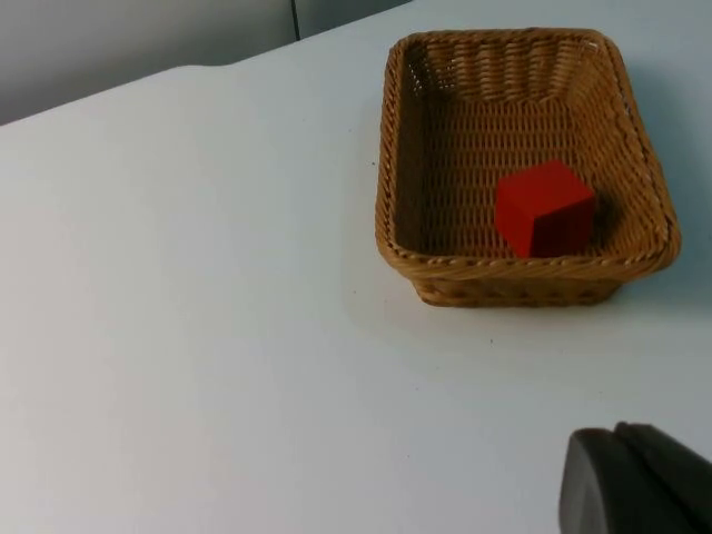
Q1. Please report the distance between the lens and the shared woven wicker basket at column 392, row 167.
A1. 0.514 metres

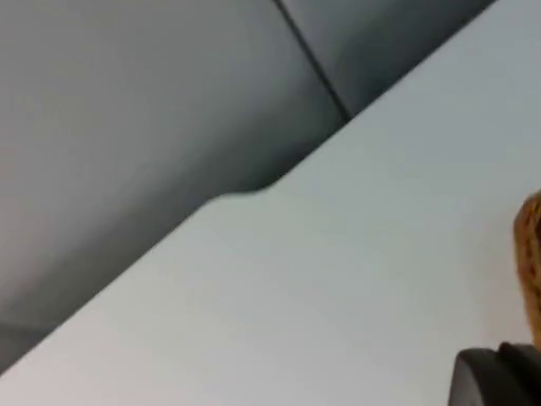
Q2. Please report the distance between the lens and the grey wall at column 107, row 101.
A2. 0.465 metres

